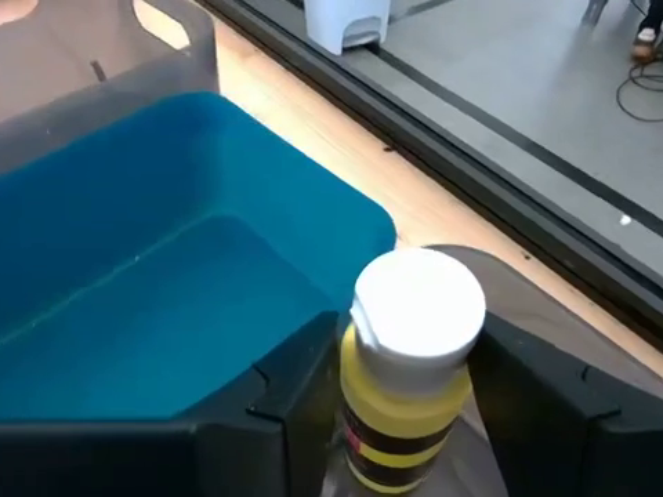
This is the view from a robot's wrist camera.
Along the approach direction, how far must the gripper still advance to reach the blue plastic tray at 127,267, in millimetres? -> 105 millimetres
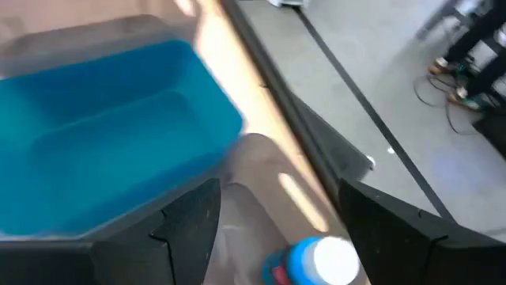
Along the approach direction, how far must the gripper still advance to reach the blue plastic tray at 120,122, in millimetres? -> 167 millimetres
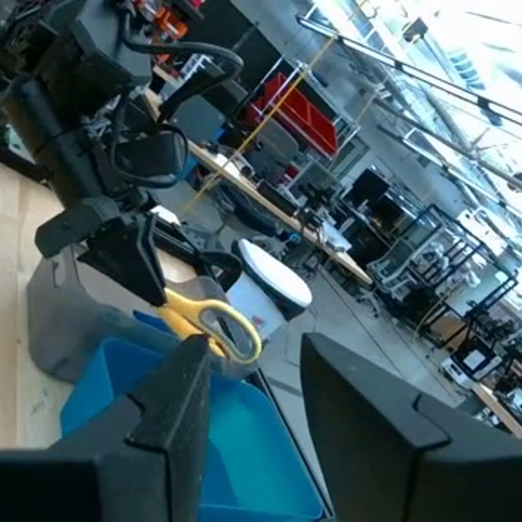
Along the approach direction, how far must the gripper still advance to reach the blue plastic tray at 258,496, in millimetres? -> 212 millimetres
